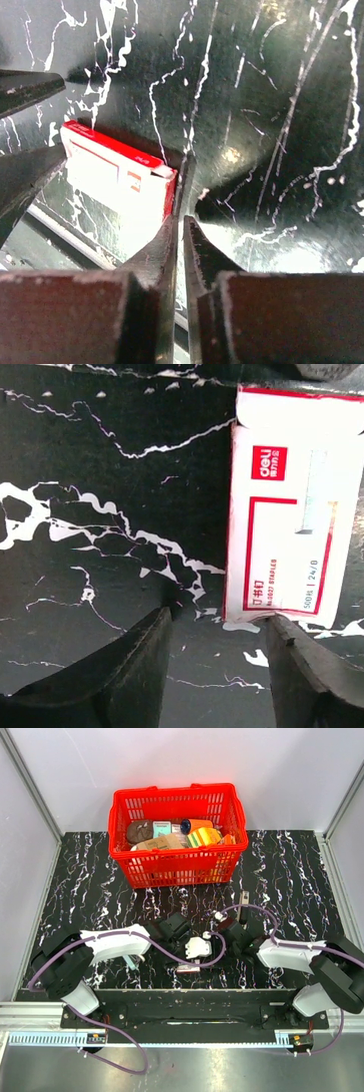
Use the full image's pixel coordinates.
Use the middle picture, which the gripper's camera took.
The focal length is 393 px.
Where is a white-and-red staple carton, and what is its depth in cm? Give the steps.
Position in the image: (302, 504)
Edge pixels: (286, 614), (306, 393)
Size in pixels = √((306 − 286)² + (614 − 393)²) = 222 px
True size ≈ 7.2 cm
Depth = focal length × true size / size in pixels = 393 × 7.2 / 222 = 12.7 cm
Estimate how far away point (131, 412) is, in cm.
12.2
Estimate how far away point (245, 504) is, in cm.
12.1
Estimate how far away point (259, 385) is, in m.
0.116
